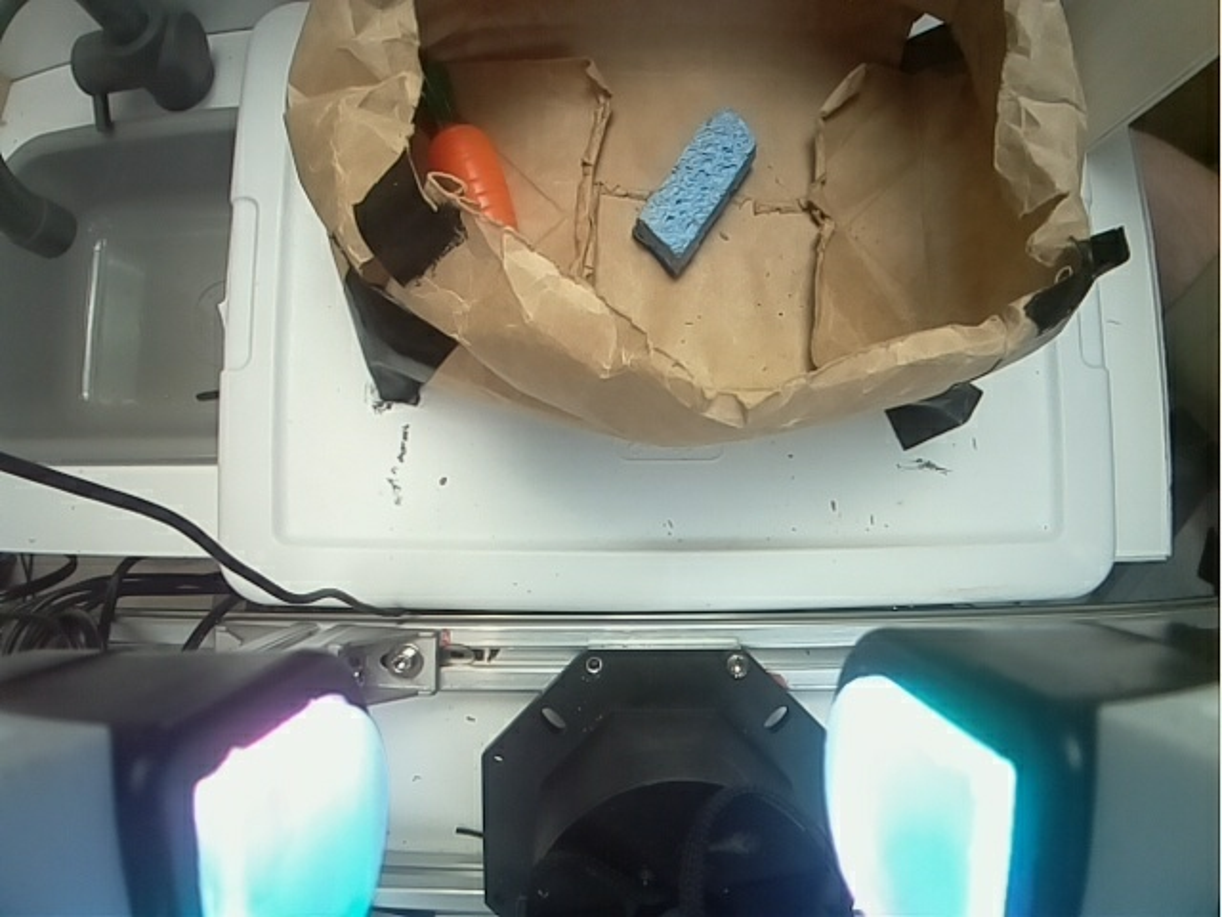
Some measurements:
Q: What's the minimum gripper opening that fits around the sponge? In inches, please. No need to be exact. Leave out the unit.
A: 1
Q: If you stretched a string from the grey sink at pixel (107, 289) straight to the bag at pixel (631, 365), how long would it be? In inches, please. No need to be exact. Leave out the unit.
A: 15
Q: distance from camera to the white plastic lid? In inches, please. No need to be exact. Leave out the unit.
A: 11
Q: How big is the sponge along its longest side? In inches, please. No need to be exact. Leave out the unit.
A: 3
